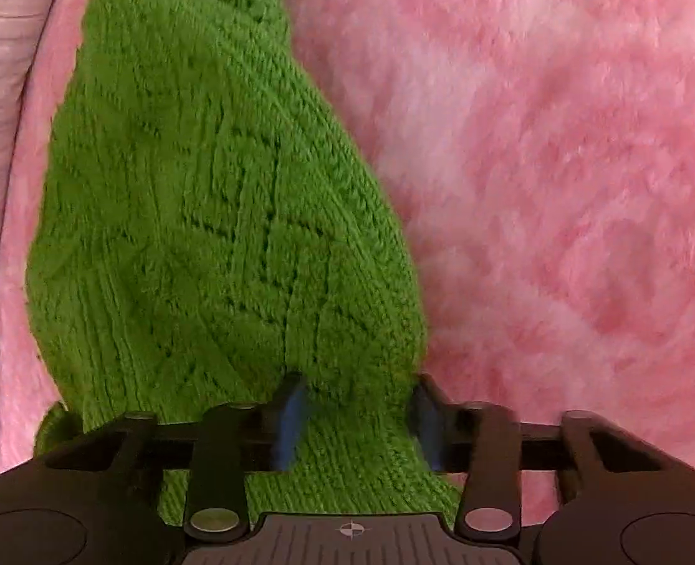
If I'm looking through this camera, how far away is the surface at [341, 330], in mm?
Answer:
114
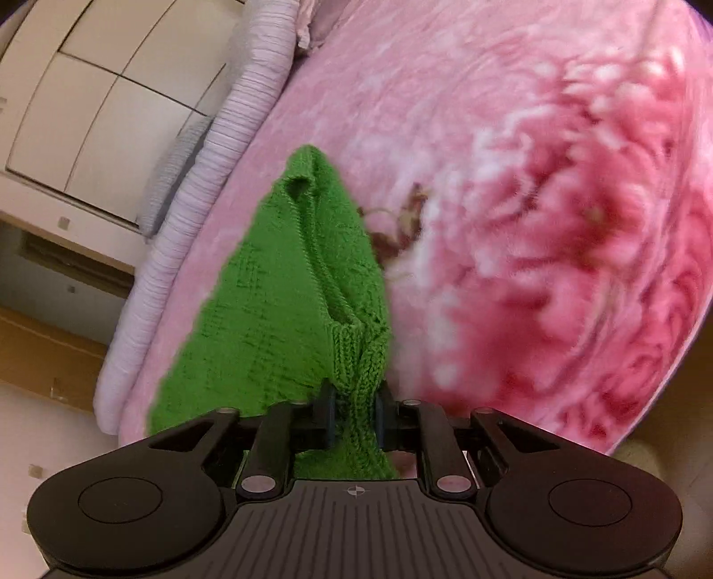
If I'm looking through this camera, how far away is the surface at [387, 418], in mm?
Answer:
98
